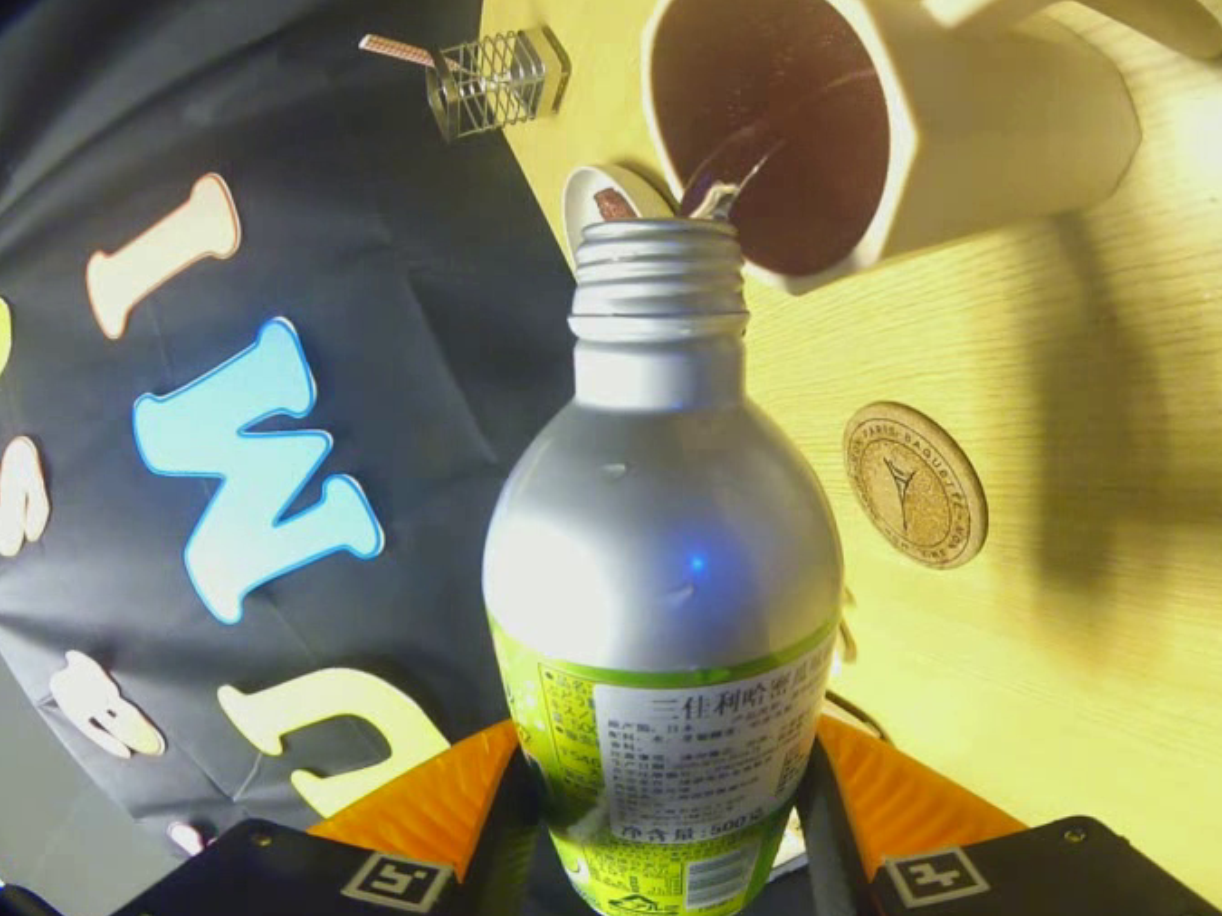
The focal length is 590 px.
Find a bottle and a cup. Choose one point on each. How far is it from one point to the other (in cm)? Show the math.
Bottle: at (663, 571), depth ≈ 7.9 cm
Cup: at (891, 111), depth ≈ 7.0 cm
Gap in the image plane ≈ 8.8 cm
Depth gap = 7.9 − 7.0 = 0.9 cm
Total distance = √(gap in the image plane² + depth gap²) = √(8.8² + 0.9²) = 8.8 cm
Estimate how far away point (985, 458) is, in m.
0.239
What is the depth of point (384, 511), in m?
0.653
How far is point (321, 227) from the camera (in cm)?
60.3
